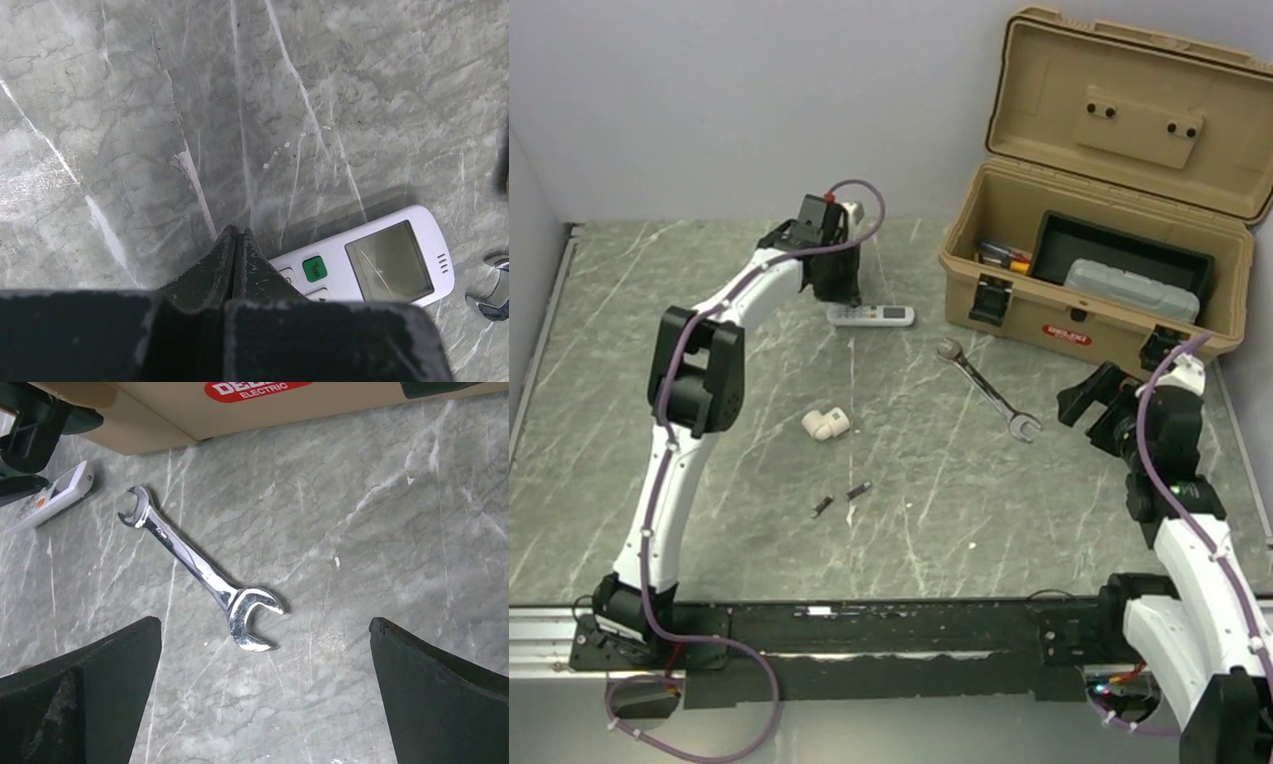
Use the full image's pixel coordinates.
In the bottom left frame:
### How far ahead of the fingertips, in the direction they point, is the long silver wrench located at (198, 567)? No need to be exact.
Along the gripper's pointing direction, the long silver wrench located at (198, 567) lies ahead of the fingertips by 12 centimeters.

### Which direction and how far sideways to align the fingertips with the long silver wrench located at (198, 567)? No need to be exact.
The side-to-side move that centers the gripper on the long silver wrench located at (198, 567) is 6 centimeters to the left.

